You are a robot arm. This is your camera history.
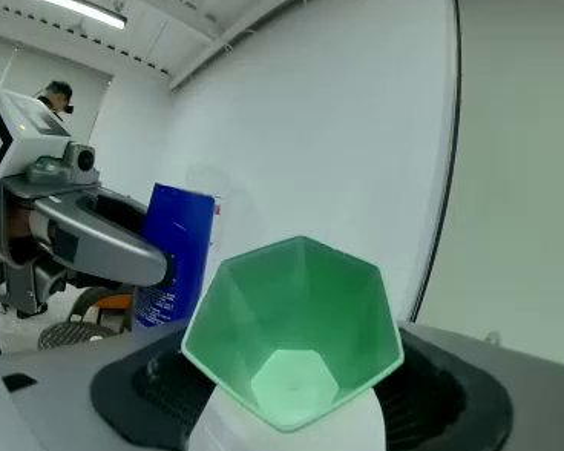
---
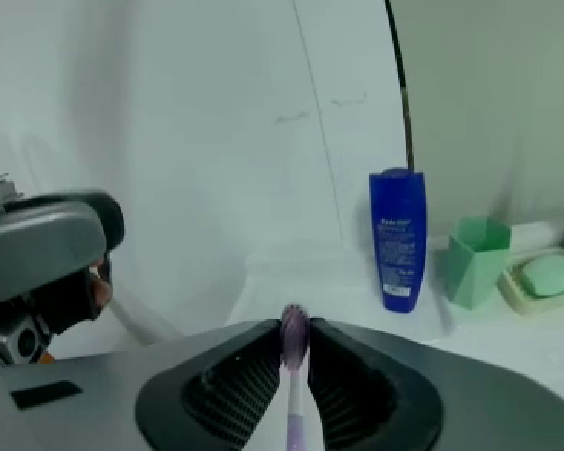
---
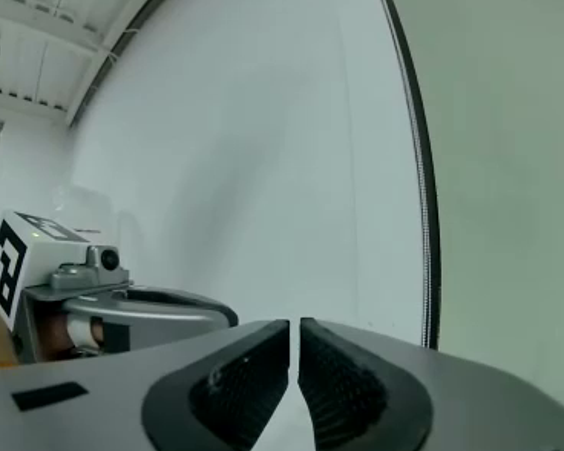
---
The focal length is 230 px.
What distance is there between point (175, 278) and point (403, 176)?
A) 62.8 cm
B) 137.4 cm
A)
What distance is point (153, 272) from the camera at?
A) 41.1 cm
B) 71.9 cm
B)
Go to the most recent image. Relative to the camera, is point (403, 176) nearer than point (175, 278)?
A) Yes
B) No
A)
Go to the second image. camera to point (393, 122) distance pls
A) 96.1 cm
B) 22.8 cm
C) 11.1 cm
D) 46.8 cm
B)
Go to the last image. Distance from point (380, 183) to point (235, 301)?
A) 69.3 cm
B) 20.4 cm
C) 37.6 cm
C)
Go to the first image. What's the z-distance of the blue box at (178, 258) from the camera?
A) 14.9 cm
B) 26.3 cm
A)
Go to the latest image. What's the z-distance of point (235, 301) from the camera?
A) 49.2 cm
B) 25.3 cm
A)
